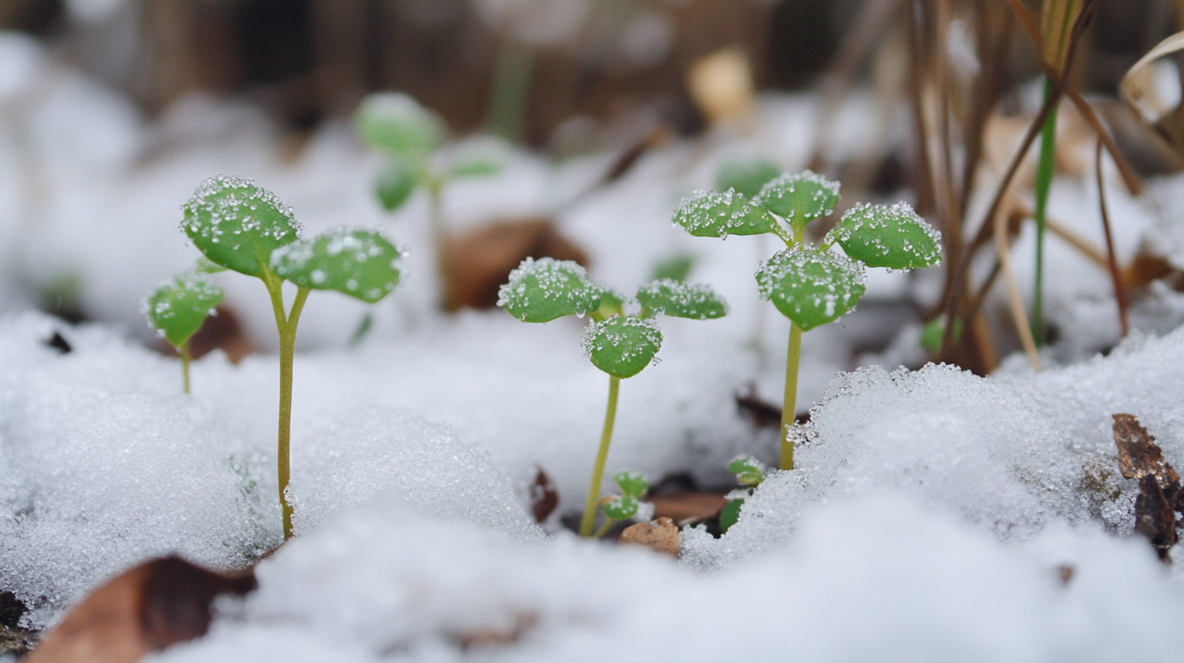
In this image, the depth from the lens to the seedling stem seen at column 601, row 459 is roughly 3.5 inches.
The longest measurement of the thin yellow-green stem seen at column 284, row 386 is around 0.9 inches.
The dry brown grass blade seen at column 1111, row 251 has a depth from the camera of 3.8 inches.
